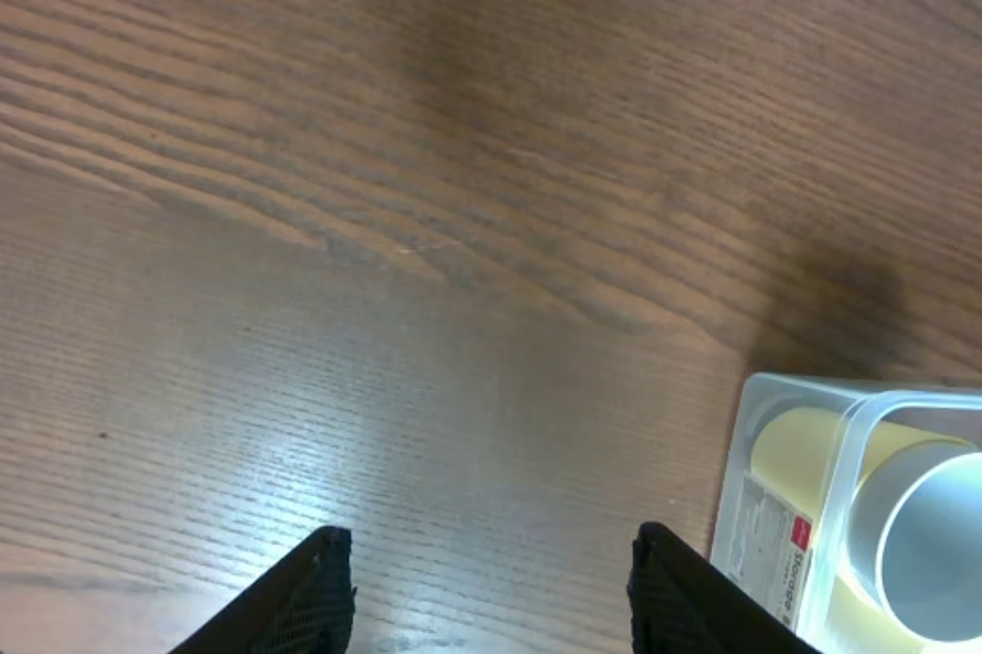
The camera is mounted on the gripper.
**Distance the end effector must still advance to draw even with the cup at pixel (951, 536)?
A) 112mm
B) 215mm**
A)

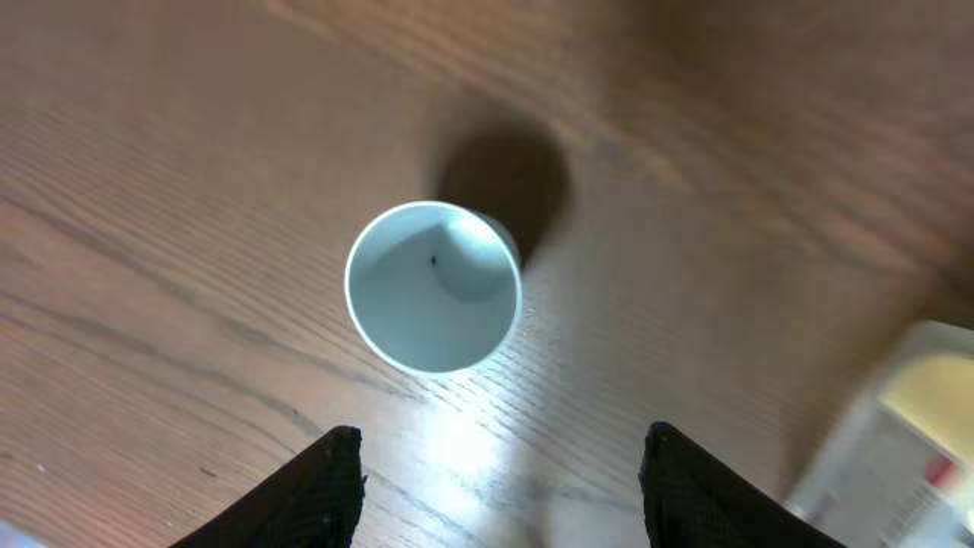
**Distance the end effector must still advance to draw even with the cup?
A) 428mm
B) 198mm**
B)

